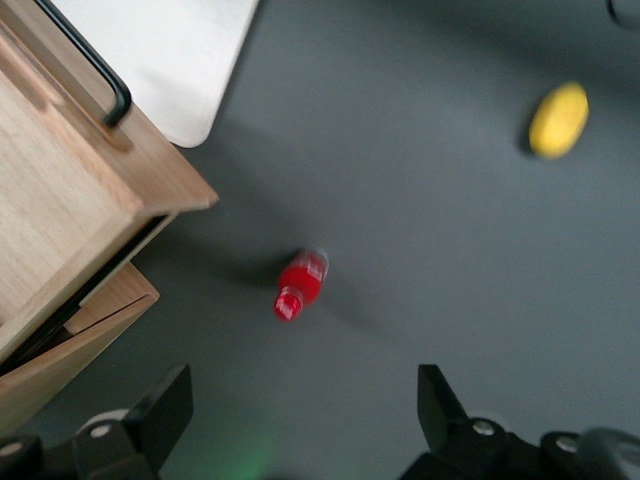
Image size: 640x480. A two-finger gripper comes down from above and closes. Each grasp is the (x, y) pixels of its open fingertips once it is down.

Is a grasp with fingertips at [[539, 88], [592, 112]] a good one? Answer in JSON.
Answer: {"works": true}

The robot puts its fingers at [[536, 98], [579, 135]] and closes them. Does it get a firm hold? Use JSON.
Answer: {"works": true}

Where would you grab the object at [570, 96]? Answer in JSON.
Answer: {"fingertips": [[527, 109], [576, 143]]}

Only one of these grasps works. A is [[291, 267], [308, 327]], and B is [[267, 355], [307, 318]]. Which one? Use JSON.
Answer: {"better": "A", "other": "slips"}

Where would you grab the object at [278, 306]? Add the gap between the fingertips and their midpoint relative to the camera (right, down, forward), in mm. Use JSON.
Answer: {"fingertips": [[259, 294], [322, 292]], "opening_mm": 72, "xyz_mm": [-38, 60, 440]}

